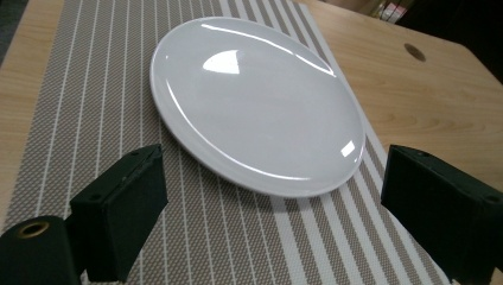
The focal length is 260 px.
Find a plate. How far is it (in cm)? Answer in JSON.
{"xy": [258, 105], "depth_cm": 23.9}
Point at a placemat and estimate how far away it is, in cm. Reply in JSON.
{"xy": [235, 235], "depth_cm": 16.6}
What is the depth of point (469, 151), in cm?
34.4
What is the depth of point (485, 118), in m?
0.422
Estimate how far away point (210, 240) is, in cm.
15.9
